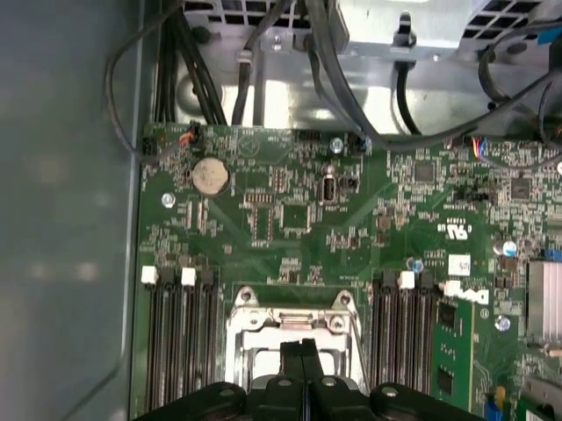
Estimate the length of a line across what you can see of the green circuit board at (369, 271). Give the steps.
Real size ~ 22.4 cm
Endpoints: (138, 258), (526, 280)
Apparent size = sqrt((526 - 138)**2 + (280 - 258)**2) = 389 px
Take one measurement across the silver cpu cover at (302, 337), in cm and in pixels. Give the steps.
Real size ~ 7.4 cm
Endpoints: (227, 337), (359, 338)
Apparent size = sqrt((359 - 227)**2 + (338 - 337)**2) = 132 px
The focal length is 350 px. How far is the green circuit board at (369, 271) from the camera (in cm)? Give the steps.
Distance from the camera = focal length * real size / apparent size = 350 * 22.4 / 389 = 20.2 cm
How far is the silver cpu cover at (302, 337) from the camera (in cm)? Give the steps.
Distance from the camera = focal length * real size / apparent size = 350 * 7.4 / 132 = 19.6 cm
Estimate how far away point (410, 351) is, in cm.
19.4
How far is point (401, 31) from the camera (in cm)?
12.2
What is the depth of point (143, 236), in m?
0.196
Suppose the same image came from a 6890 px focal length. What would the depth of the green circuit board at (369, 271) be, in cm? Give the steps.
Distance from the camera = focal length * real size / apparent size = 6890 * 22.4 / 389 = 396.8 cm
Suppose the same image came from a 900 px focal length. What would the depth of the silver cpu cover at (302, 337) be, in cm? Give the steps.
Distance from the camera = focal length * real size / apparent size = 900 * 7.4 / 132 = 50.5 cm
